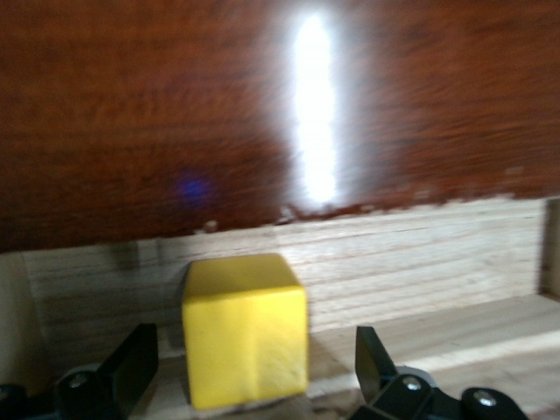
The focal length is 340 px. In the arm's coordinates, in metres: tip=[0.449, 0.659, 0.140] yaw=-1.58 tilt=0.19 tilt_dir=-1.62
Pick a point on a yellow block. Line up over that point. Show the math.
Yellow block: pixel (245, 329)
Going straight down, the gripper lands at: (259, 334)
Gap right in the picture ≈ -0.009 m
Gap up in the picture ≈ 0.016 m
Picture right, in the arm's axes = (cos(yaw), sin(yaw)) = (cos(-1.58), sin(-1.58)) = (-0.009, -1.000)
Picture up, in the arm's axes = (-sin(yaw), cos(yaw)) = (1.000, -0.009)
Move = gap right × picture right + gap up × picture up = -0.009 × (-0.009, -1.000) + 0.016 × (1.000, -0.009) = (0.016, 0.009) m
New position = tip + move = (0.449, 0.659) + (0.016, 0.009) = (0.465, 0.668) m
Length of the move = √(0.016² + 0.009²) = 0.018 m
Already lined up (within 0.02 m)? 0.018 < 0.02, so yes
